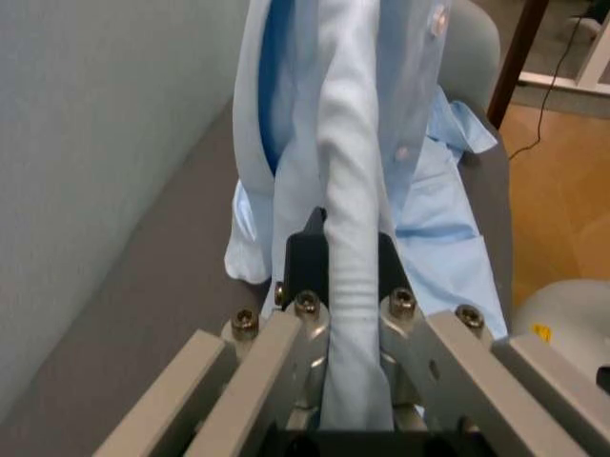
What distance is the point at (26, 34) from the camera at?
37.6 cm.
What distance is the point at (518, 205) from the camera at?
102.6 cm.
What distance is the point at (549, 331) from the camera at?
55.7 cm.
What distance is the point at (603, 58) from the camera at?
125.3 cm.
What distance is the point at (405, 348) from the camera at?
9.2 cm.
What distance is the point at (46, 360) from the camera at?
45.1 cm.
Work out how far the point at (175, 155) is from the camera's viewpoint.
63.3 cm.
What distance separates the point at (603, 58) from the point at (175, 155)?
167.4 cm.
